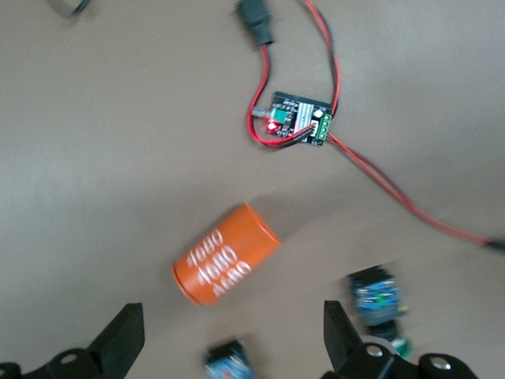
### Side of the green button at (378, 294) with respect to the end effector: left or right?
Right.

